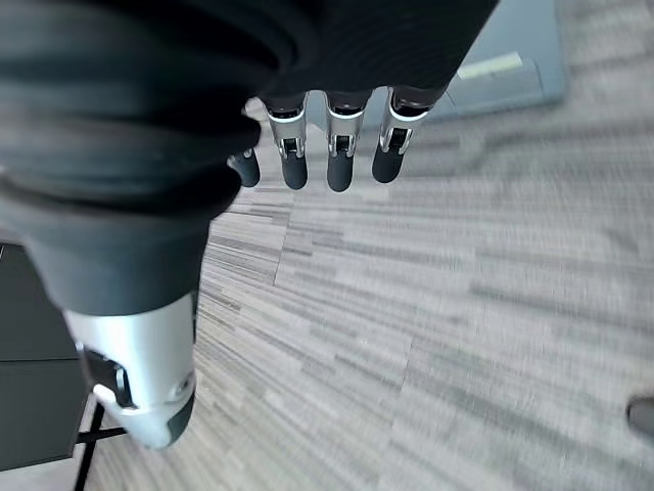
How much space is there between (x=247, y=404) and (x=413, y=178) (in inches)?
29.38

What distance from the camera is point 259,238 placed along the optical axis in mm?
1038

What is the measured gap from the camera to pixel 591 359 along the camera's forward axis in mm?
470

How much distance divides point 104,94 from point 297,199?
3.044 feet

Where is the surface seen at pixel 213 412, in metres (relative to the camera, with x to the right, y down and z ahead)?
(-0.307, 0.472, 1.008)

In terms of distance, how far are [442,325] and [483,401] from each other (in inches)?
5.44

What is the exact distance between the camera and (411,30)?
61mm

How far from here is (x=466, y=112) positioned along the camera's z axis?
64.0cm

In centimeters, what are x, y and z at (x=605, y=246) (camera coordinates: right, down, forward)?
(43.8, -2.3, 48.0)

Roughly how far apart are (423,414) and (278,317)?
1.473ft

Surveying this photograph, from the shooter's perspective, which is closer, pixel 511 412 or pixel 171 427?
pixel 171 427

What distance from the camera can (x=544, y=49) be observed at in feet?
1.411

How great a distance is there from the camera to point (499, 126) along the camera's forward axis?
60.8 cm

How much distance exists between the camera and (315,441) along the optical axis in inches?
29.78

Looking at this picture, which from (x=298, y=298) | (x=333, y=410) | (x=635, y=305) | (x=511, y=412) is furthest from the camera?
(x=298, y=298)

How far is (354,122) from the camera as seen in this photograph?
0.134 meters

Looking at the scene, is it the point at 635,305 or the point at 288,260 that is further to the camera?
the point at 288,260

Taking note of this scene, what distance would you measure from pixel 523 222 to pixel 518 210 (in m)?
0.024

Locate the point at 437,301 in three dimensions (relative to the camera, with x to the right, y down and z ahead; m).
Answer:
(0.245, 0.078, 0.626)

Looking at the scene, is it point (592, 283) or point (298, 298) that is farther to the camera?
point (298, 298)

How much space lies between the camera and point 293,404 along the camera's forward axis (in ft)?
2.685

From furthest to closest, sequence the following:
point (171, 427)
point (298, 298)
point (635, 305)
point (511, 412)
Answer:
point (298, 298), point (511, 412), point (635, 305), point (171, 427)

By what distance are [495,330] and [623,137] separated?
0.353 meters
